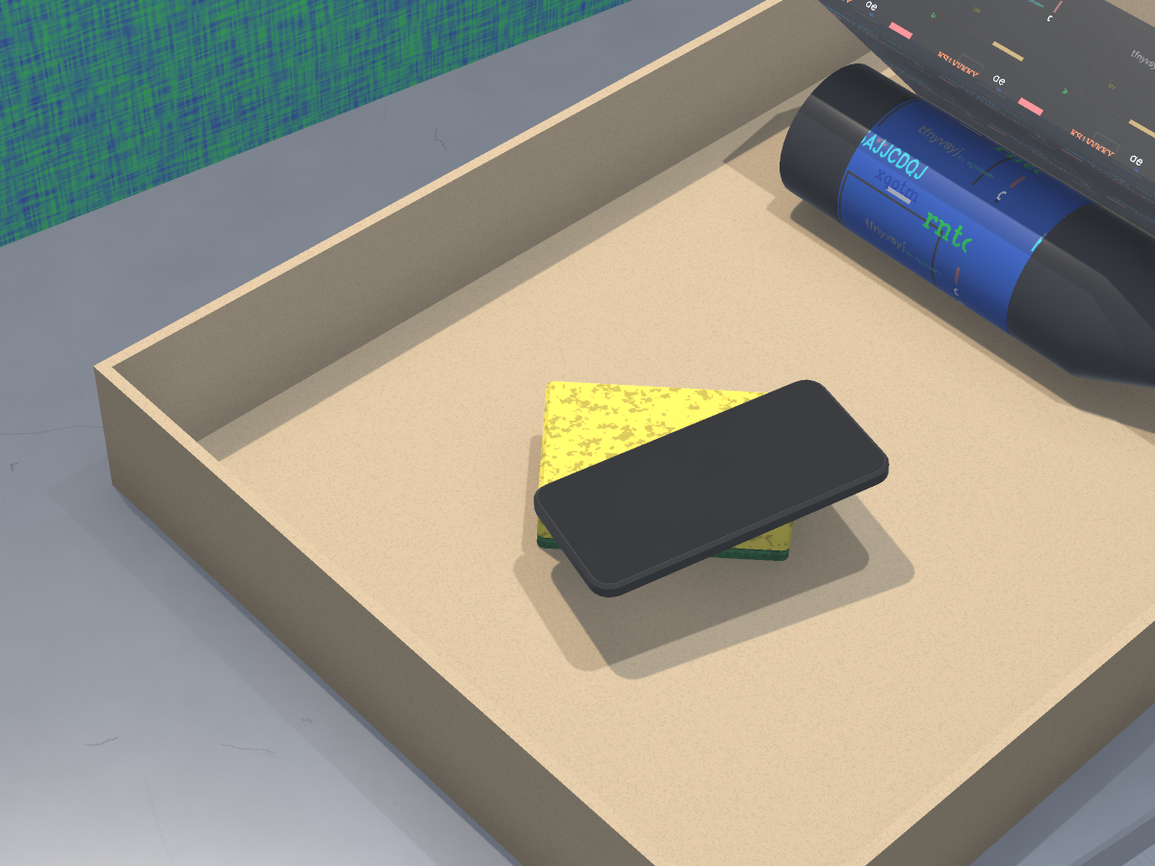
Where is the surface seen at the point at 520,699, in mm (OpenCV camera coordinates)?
(-24, 113, 968)

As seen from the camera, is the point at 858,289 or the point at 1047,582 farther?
the point at 858,289

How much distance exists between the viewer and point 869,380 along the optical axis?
1113mm

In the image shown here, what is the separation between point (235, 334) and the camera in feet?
3.432

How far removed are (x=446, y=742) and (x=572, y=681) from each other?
0.275ft

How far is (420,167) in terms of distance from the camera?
1223mm

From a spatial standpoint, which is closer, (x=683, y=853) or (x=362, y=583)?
(x=683, y=853)

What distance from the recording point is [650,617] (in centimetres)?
100.2

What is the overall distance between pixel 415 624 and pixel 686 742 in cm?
13.1

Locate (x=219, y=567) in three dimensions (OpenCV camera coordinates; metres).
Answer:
(-0.156, 0.059, 1.001)

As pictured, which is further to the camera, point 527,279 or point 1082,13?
point 527,279

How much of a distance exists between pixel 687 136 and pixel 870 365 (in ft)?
0.594

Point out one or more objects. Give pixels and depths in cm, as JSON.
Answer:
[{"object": "phone", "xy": [708, 487], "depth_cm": 98.9}]

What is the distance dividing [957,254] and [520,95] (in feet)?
0.946

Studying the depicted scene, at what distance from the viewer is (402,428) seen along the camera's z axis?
3.542 ft

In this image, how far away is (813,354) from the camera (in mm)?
1125

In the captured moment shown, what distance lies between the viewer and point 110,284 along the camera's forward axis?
3.771 feet

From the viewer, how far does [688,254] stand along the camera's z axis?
1.176m
